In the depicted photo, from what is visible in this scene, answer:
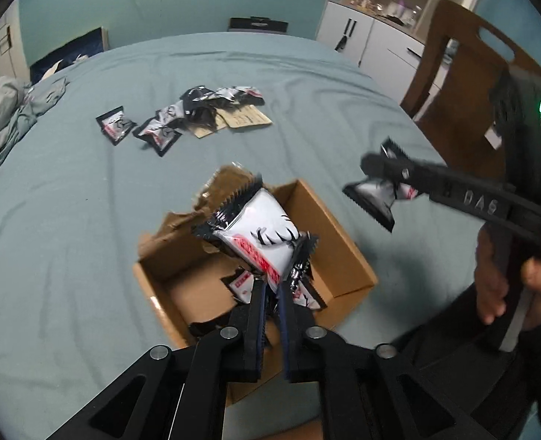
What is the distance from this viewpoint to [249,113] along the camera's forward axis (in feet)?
1.239

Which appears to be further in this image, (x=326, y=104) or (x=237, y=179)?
(x=326, y=104)

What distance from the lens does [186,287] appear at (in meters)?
0.222

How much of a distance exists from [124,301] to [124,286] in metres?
0.017

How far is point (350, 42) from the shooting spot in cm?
117.4

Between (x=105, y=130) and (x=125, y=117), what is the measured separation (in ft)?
0.132

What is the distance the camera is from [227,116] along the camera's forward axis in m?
0.362

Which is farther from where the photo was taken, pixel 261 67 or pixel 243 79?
pixel 261 67

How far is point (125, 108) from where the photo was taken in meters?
0.345

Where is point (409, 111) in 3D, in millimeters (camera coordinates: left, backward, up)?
(-451, -585, 359)

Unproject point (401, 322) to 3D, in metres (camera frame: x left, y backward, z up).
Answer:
(-0.175, -0.245, -0.134)

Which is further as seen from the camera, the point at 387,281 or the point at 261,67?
the point at 261,67

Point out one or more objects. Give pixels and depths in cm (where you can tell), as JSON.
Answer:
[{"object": "white-and-black snack packet", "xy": [262, 230]}, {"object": "wooden chair", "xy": [465, 98]}, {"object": "open cardboard box", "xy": [343, 256], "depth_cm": 21.3}]

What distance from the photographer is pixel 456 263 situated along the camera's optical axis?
315mm

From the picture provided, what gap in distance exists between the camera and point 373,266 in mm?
279

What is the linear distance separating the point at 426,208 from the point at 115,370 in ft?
1.746

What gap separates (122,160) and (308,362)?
13.85 inches

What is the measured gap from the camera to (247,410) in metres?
0.170
